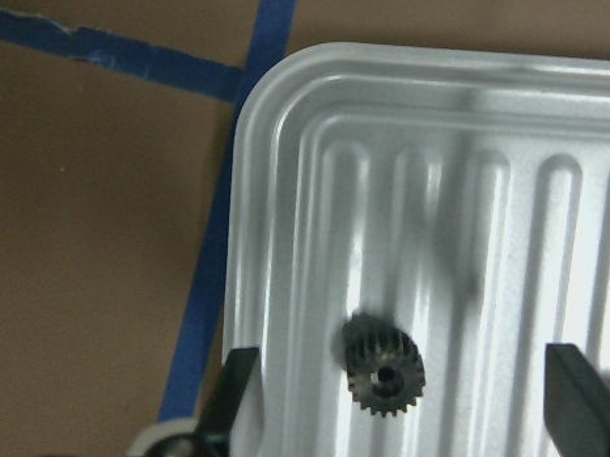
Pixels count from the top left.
Please say whether the ribbed metal tray at pixel (503, 203) lies to the right of the robot's hand.
(A) Yes
(B) No
=> (A)
For the gripper to line up with the ribbed metal tray at pixel (503, 203), what vertical move in the gripper's own frame is needed?
(A) down 43 mm
(B) up 43 mm
=> (B)
How far must I push the gripper forward so the fingertips line up with the ribbed metal tray at pixel (503, 203)? Use millimeters. No need to be exact.
=> 16 mm
